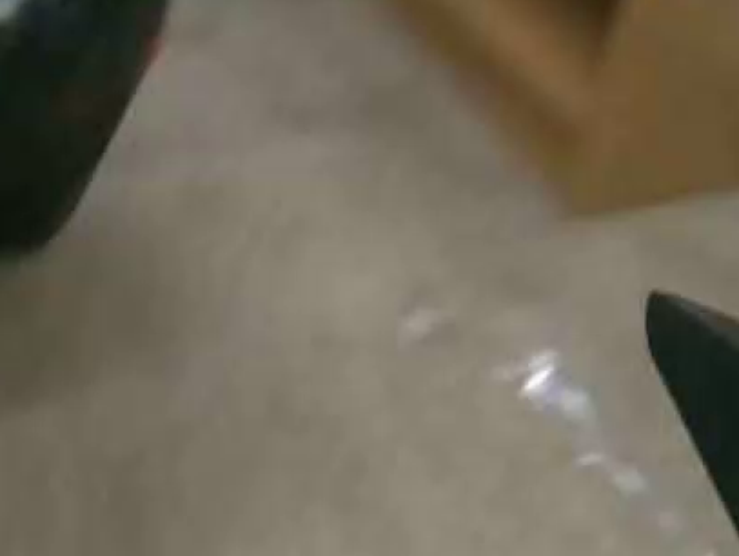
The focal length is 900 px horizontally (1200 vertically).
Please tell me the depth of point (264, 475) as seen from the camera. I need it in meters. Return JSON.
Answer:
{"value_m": 0.488}
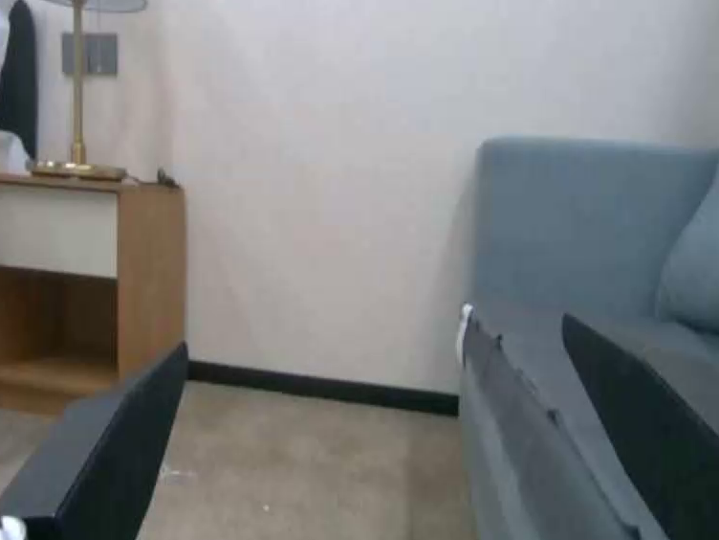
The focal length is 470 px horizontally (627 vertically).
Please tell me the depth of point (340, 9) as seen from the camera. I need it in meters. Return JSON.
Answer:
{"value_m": 1.283}
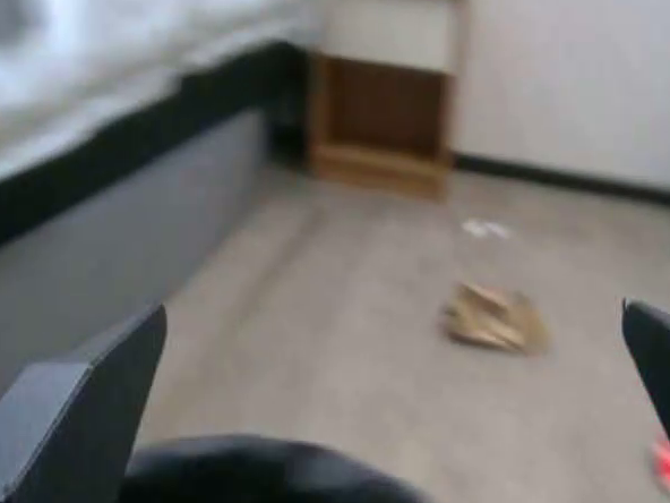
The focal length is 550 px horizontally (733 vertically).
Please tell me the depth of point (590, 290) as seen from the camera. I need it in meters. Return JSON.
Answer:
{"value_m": 1.196}
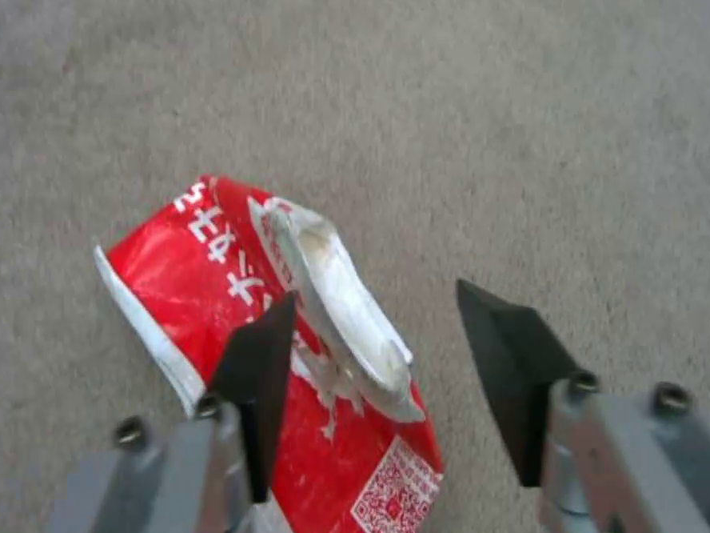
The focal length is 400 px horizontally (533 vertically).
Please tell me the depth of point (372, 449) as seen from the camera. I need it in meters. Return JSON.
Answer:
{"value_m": 0.169}
